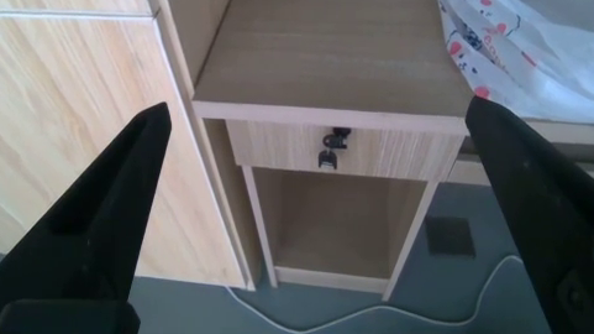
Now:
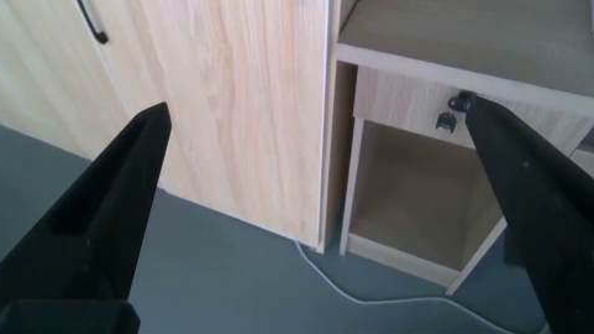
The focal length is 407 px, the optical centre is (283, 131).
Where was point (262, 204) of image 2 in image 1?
[176, 261]
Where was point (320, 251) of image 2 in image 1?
[251, 289]
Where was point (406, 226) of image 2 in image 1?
[331, 245]
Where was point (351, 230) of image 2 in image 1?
[276, 264]
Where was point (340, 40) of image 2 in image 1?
[196, 96]
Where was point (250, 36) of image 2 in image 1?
[98, 106]
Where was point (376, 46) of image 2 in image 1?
[235, 96]
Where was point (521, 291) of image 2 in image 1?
[450, 279]
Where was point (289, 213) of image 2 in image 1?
[206, 264]
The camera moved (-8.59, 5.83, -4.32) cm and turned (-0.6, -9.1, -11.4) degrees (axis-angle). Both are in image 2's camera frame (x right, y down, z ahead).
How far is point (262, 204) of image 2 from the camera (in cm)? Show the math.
Match in image 1: (176, 261)
Lens distortion: small
Without the rotation = (176, 261) rotated by (0.6, 9.1, 11.4) degrees = (221, 236)
Shift in x = 221 − 262 = -41 px
Pixels from centre = 221 − 283 = -62 px
Depth = (focal length × move right − pixels from centre × move ahead) / shift = (407 × (-8.59) − (-62) × (-4.32)) / (-41) = (-3496.13 − 267.84) / (-41) = -3763.97 / (-41) = 91.8 cm
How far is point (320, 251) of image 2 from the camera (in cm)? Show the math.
Match in image 1: (251, 289)
Lens distortion: small
Without the rotation = (251, 289) rotated by (0.6, 9.1, 11.4) degrees = (285, 280)
Shift in x = 285 − 320 = -35 px
Pixels from centre = 285 − 283 = 2 px
Depth = (focal length × move right − pixels from centre × move ahead) / shift = (407 × (-8.59) − 2 × (-4.32)) / (-35) = (-3496.13 − (-8.64)) / (-35) = -3487.49 / (-35) = 99.6 cm
